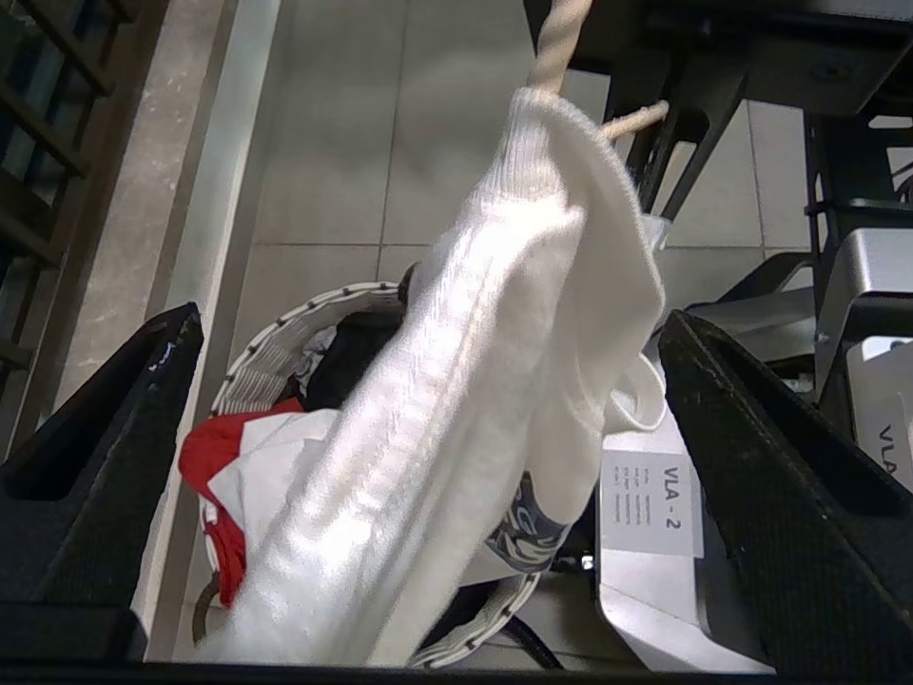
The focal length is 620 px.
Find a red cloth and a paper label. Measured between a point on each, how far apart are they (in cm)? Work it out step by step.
Red cloth: at (213, 440), depth ≈ 58.2 cm
Paper label: at (649, 481), depth ≈ 62.1 cm
Offset across the image ≈ 43.0 cm
Depth offset = 62.1 − 58.2 = 3.9 cm
Total distance = √(offset across the image² + depth offset²) = √(43.0² + 3.9²) = 43.2 cm
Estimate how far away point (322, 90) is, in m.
1.18
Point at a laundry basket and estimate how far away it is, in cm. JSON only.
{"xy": [256, 379], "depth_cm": 68.1}
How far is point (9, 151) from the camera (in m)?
0.73
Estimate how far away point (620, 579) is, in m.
0.59
